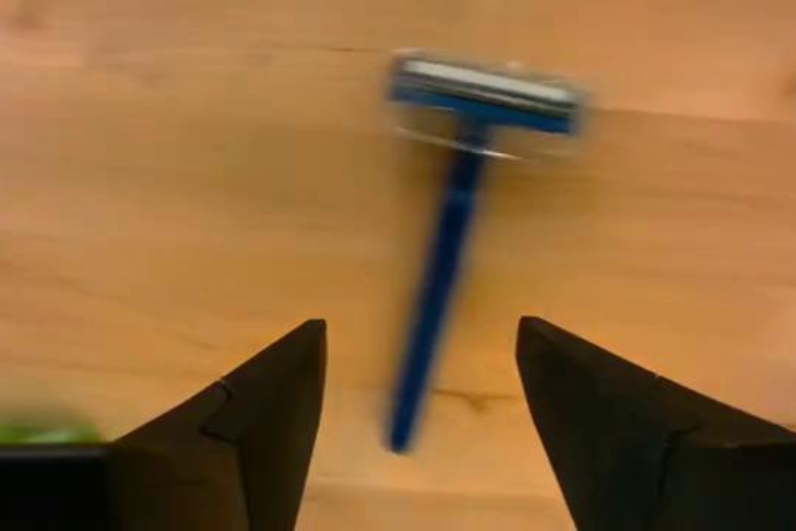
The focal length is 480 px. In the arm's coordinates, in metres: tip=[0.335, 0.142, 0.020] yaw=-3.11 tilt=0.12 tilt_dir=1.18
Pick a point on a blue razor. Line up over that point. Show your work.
Blue razor: at (450, 266)
Where the gripper would land: (432, 292)
Error right in the picture ≈ 0.004 m
Error up in the picture ≈ 0.008 m
Picture right, in the arm's axes = (cos(yaw), sin(yaw)) = (cos(-3.11), sin(-3.11)) = (-1.000, -0.032)
Picture up, in the arm's axes = (-sin(yaw), cos(yaw)) = (0.032, -1.000)
Move = error right * picture right + error up * picture up = 0.004 * (-1.000, -0.032) + 0.008 * (0.032, -1.000) = (-0.004, -0.008) m
New position = tip + move = (0.335, 0.142) + (-0.004, -0.008) = (0.331, 0.134) m
Distance to move = sqrt((-0.004)^2 + (-0.008)^2) = 0.009 m
Lined up before moving (within 0.02 m)? 0.009 < 0.02, so yes
